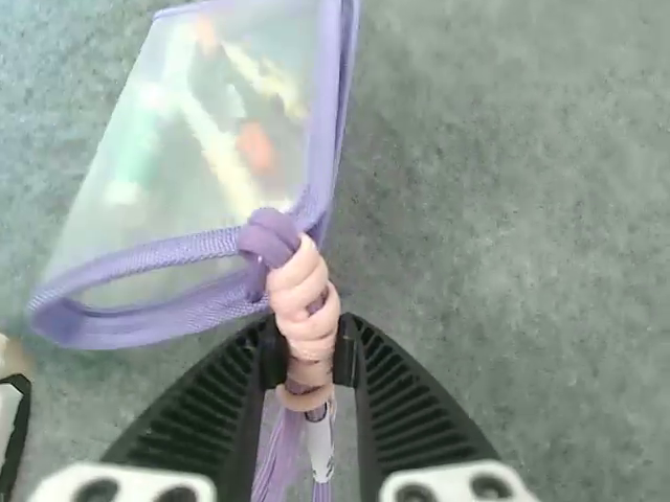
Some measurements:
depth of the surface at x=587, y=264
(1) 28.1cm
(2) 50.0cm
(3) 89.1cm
(1) 28.1cm
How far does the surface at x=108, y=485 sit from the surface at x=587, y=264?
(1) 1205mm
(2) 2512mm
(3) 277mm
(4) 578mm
(3) 277mm
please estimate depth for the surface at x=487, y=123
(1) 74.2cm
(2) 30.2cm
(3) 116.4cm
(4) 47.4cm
(2) 30.2cm
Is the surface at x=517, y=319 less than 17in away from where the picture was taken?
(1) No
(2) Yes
(2) Yes
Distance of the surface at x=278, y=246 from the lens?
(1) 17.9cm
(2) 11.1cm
(2) 11.1cm
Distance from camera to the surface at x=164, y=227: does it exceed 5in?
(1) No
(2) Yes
(2) Yes
